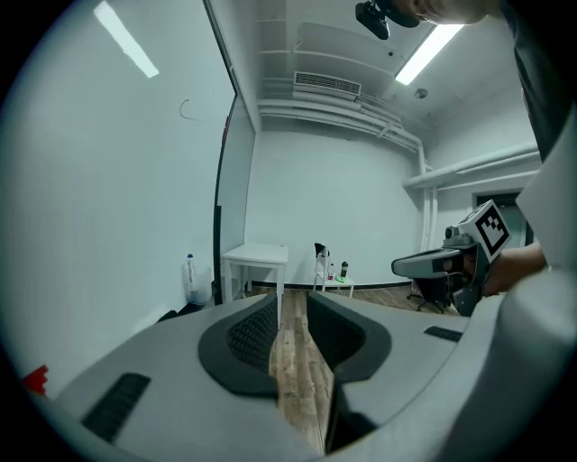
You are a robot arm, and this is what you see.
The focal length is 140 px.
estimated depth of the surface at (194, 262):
395 mm.
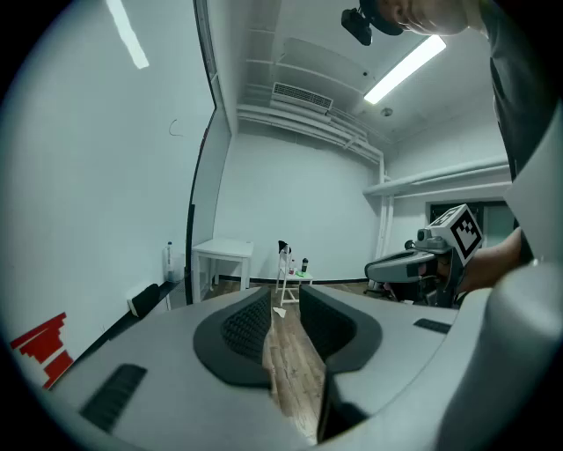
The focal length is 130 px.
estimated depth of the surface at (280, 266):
2010 mm.
